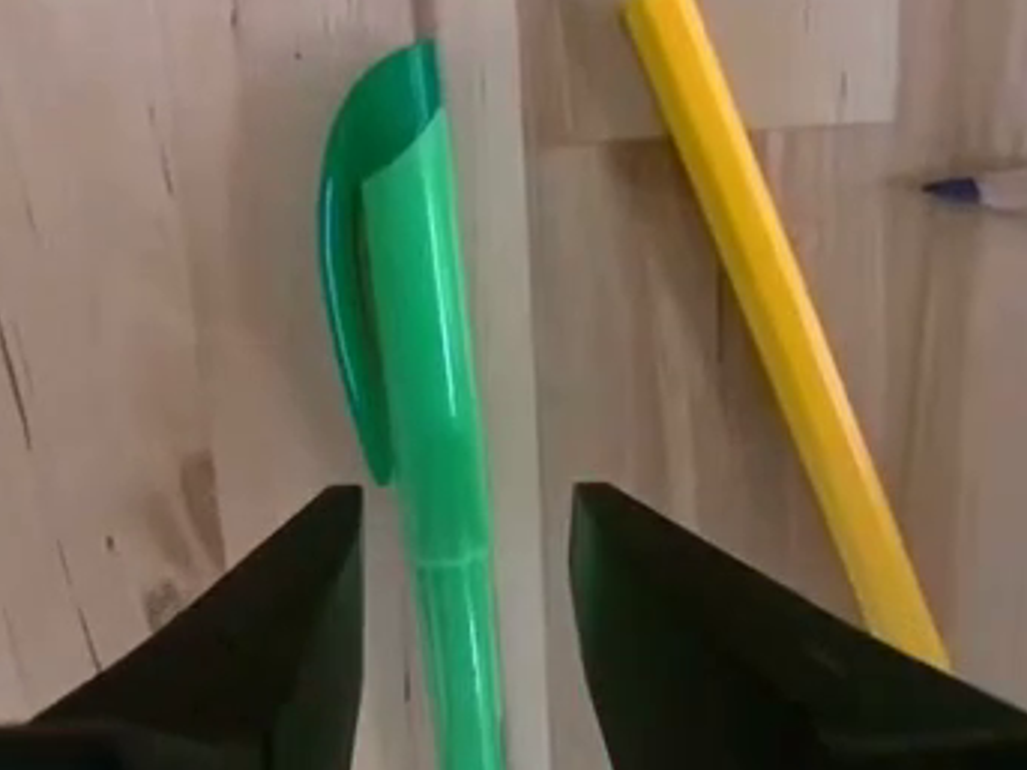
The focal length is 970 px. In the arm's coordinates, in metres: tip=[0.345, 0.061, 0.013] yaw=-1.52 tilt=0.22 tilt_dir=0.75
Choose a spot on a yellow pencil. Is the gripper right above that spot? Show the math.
Yellow pencil: at (773, 313)
Going straight down, the gripper lands at: (486, 479)
Offset right in the picture ~ 0.034 m
Offset up in the picture ~ 0.022 m
Picture right, in the arm's axes = (cos(yaw), sin(yaw)) = (cos(-1.52), sin(-1.52)) = (0.051, -0.999)
Picture up, in the arm's axes = (-sin(yaw), cos(yaw)) = (0.999, 0.051)
Move = offset right * picture right + offset up * picture up = 0.034 * (0.051, -0.999) + 0.022 * (0.999, 0.051) = (0.024, -0.033) m
Target = tip + move = (0.345, 0.061) + (0.024, -0.033) = (0.369, 0.028) m
Distance to move = sqrt(0.024**2 + (-0.033)**2) = 0.041 m
Lined up (within 0.02 m)? 0.041 >= 0.02, so no
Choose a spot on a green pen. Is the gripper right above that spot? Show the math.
Green pen: at (429, 387)
Going straight down, the gripper lands at: (486, 479)
Offset right in the picture ~ -0.006 m
Offset up in the picture ~ 0.012 m
Picture right, in the arm's axes = (cos(yaw), sin(yaw)) = (cos(-1.52), sin(-1.52)) = (0.051, -0.999)
Picture up, in the arm's axes = (-sin(yaw), cos(yaw)) = (0.999, 0.051)
Move = offset right * picture right + offset up * picture up = -0.006 * (0.051, -0.999) + 0.012 * (0.999, 0.051) = (0.012, 0.007) m
Target = tip + move = (0.345, 0.061) + (0.012, 0.007) = (0.357, 0.068) m
Distance to move = sqrt(0.012**2 + 0.007**2) = 0.014 m
Lined up (within 0.02 m)? 0.014 < 0.02, so yes
